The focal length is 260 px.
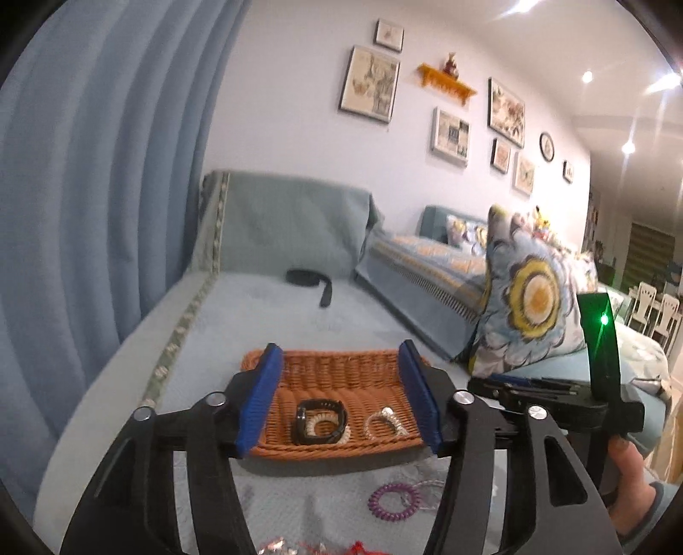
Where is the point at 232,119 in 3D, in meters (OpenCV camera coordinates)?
(-0.541, -0.817, 1.051)

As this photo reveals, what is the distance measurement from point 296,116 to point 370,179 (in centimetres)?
52.6

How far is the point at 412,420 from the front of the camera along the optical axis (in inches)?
13.38

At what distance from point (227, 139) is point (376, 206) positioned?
0.873 metres

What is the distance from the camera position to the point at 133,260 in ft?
1.752

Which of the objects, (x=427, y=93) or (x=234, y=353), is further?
(x=427, y=93)

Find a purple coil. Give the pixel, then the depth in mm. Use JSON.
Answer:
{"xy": [391, 502], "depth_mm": 212}

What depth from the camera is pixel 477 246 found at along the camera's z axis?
4.157ft

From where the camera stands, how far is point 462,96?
1.314 meters

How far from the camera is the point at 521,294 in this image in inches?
17.81

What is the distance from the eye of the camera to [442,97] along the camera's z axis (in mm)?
1289

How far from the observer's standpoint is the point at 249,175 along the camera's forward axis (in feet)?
3.470

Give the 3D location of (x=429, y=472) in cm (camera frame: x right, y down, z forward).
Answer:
(11.3, 24.2, 25.7)

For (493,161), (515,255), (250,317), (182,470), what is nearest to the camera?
(182,470)

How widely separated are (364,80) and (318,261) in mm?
1045

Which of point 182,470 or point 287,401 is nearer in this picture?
point 182,470

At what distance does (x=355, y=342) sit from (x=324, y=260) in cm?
62.5

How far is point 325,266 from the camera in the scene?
1.171 meters
